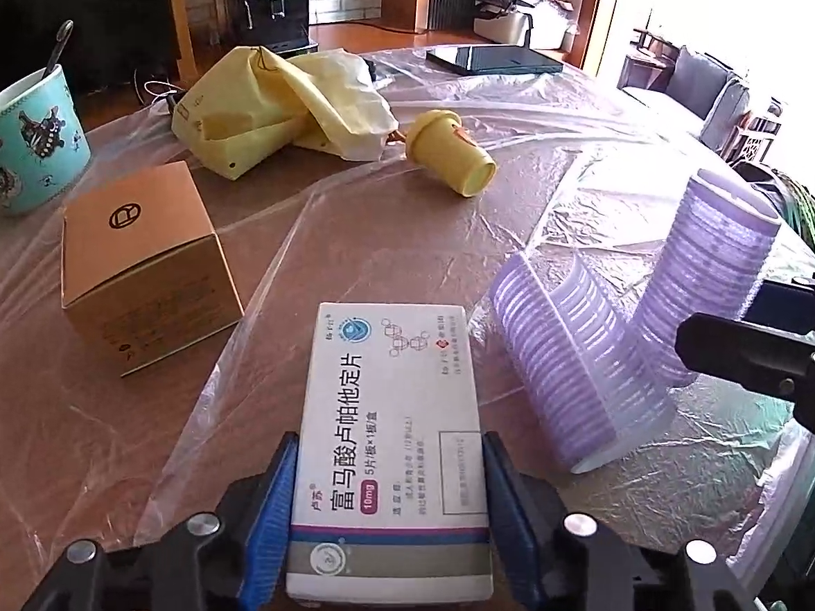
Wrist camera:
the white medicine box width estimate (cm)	4.8
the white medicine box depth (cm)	11.0
